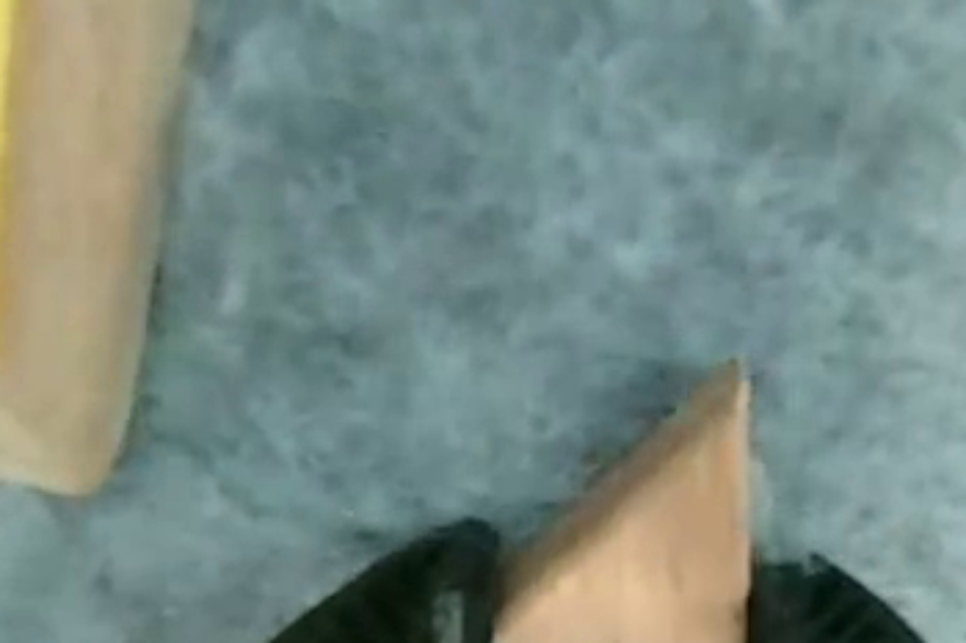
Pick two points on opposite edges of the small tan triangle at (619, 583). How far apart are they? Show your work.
Actual size ≈ 2.1 cm
Opposite edges: (503, 583), (749, 583)
Size in the image = 749 − 503 = 246 px
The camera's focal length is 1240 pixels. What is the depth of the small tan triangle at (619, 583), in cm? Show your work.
Depth = focal length × actual size / size in the image = 1240 × 2.1 / 246 = 10.6 cm
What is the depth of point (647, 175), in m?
0.096
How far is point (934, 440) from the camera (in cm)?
10.6
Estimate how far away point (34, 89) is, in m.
0.087
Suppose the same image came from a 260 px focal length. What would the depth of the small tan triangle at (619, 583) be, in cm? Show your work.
Depth = focal length × actual size / size in the image = 260 × 2.1 / 246 = 2.2 cm
